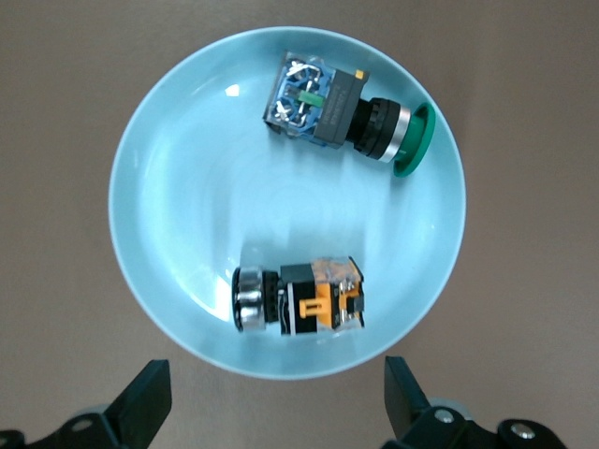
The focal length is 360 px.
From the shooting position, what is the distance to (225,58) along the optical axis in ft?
0.573

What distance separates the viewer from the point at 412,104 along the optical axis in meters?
0.186

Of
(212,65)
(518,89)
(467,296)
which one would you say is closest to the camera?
(212,65)

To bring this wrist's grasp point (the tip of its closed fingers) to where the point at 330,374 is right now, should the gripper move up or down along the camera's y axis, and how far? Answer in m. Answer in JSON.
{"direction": "down", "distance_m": 0.031}

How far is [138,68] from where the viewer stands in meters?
0.184

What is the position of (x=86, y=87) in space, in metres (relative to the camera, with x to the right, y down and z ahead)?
(-0.110, -0.072, 0.184)

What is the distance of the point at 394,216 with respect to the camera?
210mm

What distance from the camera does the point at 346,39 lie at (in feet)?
0.557

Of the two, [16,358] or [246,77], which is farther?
[16,358]

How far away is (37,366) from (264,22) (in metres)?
0.234

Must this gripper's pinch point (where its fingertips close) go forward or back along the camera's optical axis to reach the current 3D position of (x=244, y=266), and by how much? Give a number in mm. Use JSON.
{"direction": "forward", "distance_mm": 45}

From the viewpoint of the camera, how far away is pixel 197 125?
19.0cm

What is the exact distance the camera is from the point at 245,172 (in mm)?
198

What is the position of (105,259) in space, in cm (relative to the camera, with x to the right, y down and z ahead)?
(-11.1, 1.7, 20.3)

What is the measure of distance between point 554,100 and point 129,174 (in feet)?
0.778

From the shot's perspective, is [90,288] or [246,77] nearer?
[246,77]

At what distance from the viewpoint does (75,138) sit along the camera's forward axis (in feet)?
0.618

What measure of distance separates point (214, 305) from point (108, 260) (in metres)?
0.065

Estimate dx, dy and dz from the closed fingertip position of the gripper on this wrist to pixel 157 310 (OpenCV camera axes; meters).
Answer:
(-0.067, -0.018, 0.030)

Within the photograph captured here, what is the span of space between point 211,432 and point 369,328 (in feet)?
0.401

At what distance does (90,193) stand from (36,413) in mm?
142

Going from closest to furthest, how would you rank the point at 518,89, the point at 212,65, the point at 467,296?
the point at 212,65 → the point at 518,89 → the point at 467,296

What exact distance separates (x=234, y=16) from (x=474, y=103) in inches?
5.44

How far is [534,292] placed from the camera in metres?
0.231

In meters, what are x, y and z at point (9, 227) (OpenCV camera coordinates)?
(-0.159, 0.000, 0.195)

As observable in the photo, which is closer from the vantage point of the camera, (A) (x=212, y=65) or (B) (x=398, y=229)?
(A) (x=212, y=65)

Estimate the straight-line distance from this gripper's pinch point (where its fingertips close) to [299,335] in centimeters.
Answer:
5.5
